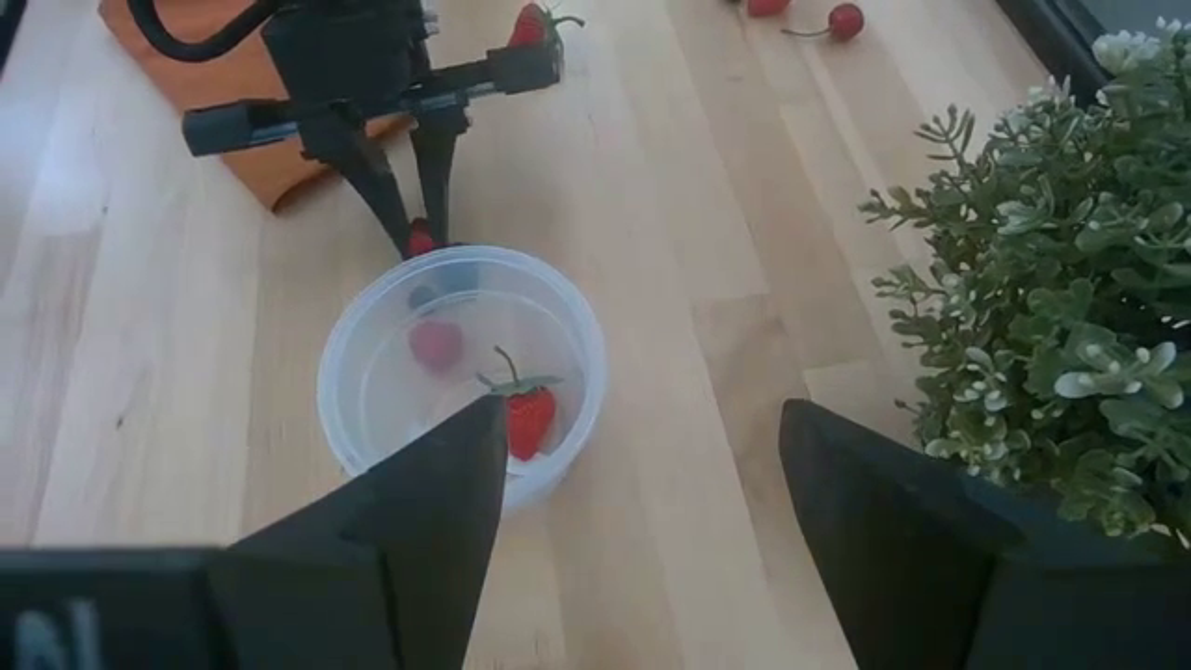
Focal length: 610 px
If the image is cropped to the columns between its left edge and the red strawberry seen at column 436, row 335's center, is the plant seen at column 1044, row 317's center inside the crop? Return JSON. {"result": "no"}
Which would be the incorrect pick if the instruction was 'take the one on the left in this view', the red strawberry seen at column 436, row 335 or the plant seen at column 1044, row 317? Return JSON. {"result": "the plant"}
A time-of-flight sensor at the camera times light round trips. Which gives the shorter round trip: the plant seen at column 1044, row 317 or the red strawberry seen at column 436, row 335? Return JSON. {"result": "the plant"}
For which would a laser rangefinder at the camera measure a shorter light flight time: the red strawberry seen at column 436, row 335 or the plant seen at column 1044, row 317? Return JSON. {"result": "the plant"}
